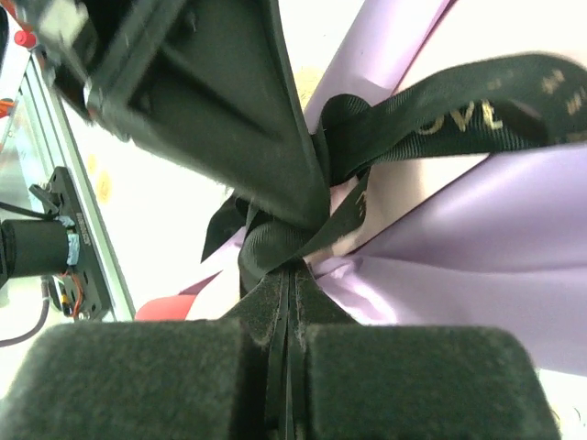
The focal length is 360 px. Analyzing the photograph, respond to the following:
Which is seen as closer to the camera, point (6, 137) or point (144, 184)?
point (144, 184)

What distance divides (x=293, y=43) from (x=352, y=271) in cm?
15.4

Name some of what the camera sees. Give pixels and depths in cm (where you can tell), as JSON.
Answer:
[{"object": "paper", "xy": [477, 275]}, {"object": "ribbon", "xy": [459, 119], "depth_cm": 13.1}]

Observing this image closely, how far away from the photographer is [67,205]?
1.375ft

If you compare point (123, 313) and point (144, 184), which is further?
point (123, 313)

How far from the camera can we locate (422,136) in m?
0.14

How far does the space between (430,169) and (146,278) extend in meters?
0.28

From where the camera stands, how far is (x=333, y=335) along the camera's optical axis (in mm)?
34

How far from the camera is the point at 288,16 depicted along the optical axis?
231 mm

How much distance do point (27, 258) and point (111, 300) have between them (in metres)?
0.09

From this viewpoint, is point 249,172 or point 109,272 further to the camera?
point 109,272

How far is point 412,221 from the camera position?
150mm

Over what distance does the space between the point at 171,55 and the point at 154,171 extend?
24.0 cm

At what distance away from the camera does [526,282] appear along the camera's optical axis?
12.6 cm

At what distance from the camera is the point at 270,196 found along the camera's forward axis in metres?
0.12

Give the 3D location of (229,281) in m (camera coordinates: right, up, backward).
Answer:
(-0.033, -0.032, -0.180)

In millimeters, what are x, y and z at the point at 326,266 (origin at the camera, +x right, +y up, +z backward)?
(14, -21, -163)

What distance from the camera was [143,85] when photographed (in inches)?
3.93
